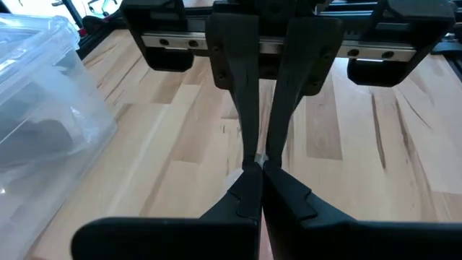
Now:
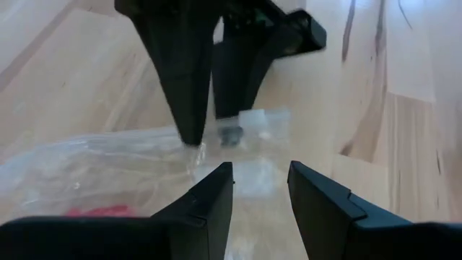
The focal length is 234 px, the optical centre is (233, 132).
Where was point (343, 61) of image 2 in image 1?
[384, 167]
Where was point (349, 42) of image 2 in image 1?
[384, 150]
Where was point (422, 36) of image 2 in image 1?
[443, 133]
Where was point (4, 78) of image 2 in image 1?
hidden
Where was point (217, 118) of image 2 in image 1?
hidden
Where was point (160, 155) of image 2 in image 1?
out of view
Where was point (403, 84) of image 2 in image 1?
[443, 180]
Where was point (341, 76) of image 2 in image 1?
[388, 182]
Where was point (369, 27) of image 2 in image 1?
[395, 134]
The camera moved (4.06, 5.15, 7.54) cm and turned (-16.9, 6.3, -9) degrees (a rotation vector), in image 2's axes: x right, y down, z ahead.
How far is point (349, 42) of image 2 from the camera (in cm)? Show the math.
Same point in image 1: (384, 150)
Lens distortion: small
Corrected for the turn = (384, 150) rotated by (16.9, -6.3, 9) degrees = (352, 102)
Shift in y = 102 − 42 = 60 px
Pixels from centre = 102 − 132 = -30 px
Depth = (focal length × move down − pixels from centre × move ahead) / shift = (234 × 5.15 − (-30) × 7.54) / 60 = (1205.1 − (-226.2)) / 60 = 1431.3 / 60 = 23.9 cm
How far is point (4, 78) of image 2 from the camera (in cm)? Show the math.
Same point in image 1: hidden, so can't triangulate
Depth by eye ≈ 18.7 cm
